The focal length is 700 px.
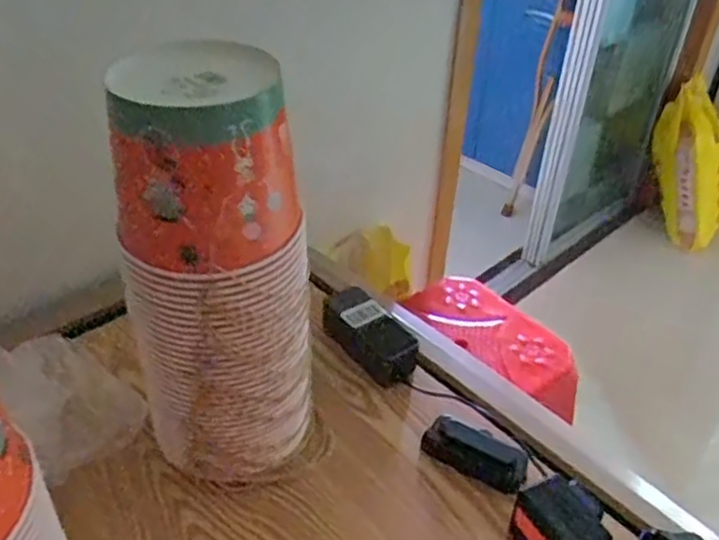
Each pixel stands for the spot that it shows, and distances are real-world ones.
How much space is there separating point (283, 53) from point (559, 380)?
3.567ft

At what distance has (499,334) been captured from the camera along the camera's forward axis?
115.0 cm

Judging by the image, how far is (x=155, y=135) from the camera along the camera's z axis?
50.0 centimetres

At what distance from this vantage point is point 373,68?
1.764 m

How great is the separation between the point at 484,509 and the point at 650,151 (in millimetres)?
1941

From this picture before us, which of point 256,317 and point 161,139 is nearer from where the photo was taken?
point 161,139

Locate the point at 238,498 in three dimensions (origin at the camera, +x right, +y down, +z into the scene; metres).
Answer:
(-0.120, 0.226, 0.693)

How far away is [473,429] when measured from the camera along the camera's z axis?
0.744 meters

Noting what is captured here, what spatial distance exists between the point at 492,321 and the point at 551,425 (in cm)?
40.1

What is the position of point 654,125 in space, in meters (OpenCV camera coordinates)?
(0.956, -0.468, 2.273)

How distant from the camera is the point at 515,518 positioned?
0.639 m

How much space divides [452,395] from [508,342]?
0.373 meters

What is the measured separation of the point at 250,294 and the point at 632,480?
459 mm

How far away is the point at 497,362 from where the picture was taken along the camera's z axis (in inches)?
44.01

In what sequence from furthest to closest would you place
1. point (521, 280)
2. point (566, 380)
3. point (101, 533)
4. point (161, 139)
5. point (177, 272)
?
point (521, 280) → point (566, 380) → point (101, 533) → point (177, 272) → point (161, 139)

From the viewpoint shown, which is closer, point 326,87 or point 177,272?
point 177,272

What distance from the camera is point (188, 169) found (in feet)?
1.661

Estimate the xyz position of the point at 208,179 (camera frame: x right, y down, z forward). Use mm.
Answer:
(-110, -66, 513)

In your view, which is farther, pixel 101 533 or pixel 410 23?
pixel 410 23

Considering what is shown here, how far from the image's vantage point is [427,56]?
161.6 cm

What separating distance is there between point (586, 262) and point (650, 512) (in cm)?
205.7

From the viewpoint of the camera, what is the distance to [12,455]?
1.506 feet

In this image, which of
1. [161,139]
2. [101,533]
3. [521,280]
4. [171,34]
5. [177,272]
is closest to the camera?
[161,139]
